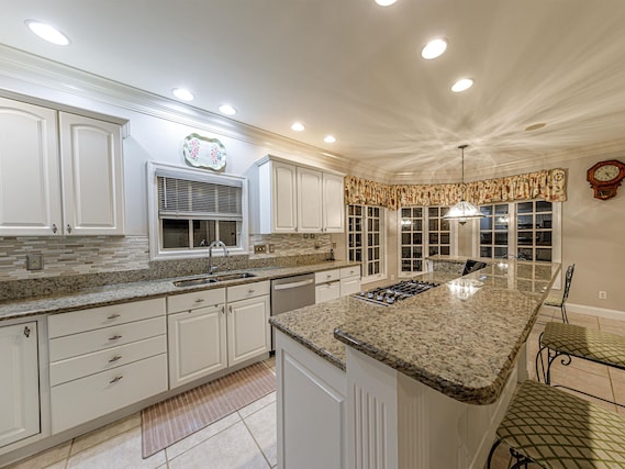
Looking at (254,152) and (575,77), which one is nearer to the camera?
(575,77)

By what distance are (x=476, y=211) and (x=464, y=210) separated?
166 mm

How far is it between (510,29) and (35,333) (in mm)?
3461

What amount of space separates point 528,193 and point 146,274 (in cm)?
551

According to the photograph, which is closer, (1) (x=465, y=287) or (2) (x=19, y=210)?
(1) (x=465, y=287)

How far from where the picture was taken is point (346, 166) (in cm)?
423

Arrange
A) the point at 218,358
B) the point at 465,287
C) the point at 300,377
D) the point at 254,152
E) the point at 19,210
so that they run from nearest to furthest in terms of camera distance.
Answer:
the point at 300,377 < the point at 465,287 < the point at 19,210 < the point at 218,358 < the point at 254,152

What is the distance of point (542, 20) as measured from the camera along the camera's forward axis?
137 cm

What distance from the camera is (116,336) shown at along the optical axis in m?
1.78

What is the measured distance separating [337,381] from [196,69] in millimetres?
2349

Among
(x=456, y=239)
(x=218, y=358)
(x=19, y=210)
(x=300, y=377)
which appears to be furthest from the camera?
(x=456, y=239)

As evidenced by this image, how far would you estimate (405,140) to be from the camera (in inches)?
128

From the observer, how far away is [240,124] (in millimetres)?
2904

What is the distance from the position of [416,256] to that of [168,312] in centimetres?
460

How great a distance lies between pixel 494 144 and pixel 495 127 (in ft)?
2.08

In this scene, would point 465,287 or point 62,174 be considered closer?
point 465,287

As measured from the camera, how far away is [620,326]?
308 cm

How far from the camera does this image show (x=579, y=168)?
11.5 ft

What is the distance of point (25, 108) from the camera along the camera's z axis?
171cm

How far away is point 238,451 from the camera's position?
1568 mm

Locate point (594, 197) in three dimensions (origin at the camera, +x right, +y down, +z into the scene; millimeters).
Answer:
(4214, -556, 3390)

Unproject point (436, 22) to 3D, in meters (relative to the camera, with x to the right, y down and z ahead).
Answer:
(0.76, -1.29, 1.44)

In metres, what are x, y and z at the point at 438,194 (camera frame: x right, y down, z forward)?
(2.59, -0.80, 4.80)
